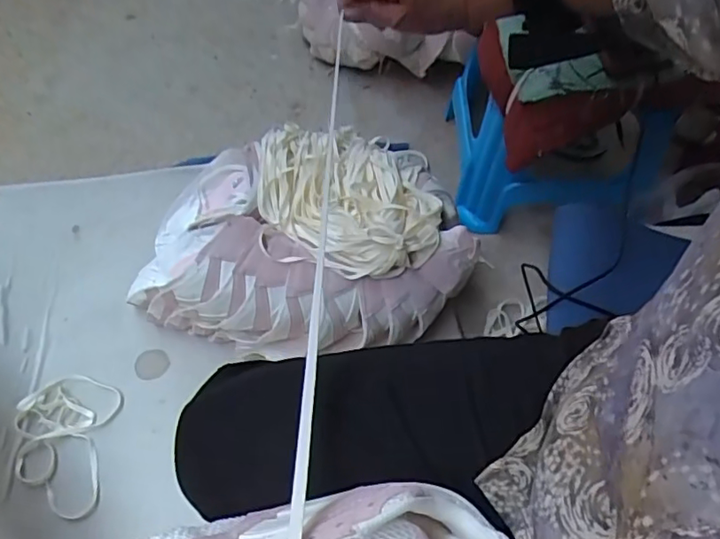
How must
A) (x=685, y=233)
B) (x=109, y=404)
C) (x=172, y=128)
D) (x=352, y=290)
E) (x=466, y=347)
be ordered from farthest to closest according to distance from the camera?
1. (x=172, y=128)
2. (x=109, y=404)
3. (x=352, y=290)
4. (x=685, y=233)
5. (x=466, y=347)

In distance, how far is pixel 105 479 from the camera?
0.75m

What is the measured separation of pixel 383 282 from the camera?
2.355 ft

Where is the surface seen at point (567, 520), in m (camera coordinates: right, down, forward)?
(0.110, 0.133, 0.299)

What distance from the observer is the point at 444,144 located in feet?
3.98

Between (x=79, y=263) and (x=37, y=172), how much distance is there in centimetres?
28.2

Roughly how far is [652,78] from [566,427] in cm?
52.6

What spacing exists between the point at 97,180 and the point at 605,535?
0.97 meters

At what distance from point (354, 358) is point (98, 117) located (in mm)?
958

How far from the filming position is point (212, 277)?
0.73 m

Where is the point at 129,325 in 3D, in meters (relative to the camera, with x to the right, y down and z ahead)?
(-0.354, 0.086, 0.869)

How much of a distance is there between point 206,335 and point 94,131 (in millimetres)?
555

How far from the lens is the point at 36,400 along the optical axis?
79.8 cm

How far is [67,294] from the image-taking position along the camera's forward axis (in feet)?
2.96

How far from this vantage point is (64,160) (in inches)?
42.81

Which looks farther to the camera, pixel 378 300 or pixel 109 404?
pixel 109 404

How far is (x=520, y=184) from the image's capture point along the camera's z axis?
852 millimetres

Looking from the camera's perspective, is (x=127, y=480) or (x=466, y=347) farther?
(x=127, y=480)

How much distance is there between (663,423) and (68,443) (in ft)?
2.55

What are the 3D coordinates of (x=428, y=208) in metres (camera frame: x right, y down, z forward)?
(0.090, -0.080, 0.745)

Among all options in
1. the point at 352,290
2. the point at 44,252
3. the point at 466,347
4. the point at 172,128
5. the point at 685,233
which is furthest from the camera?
the point at 172,128

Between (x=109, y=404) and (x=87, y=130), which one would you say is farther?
(x=87, y=130)

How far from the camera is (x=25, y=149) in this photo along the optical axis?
3.618ft
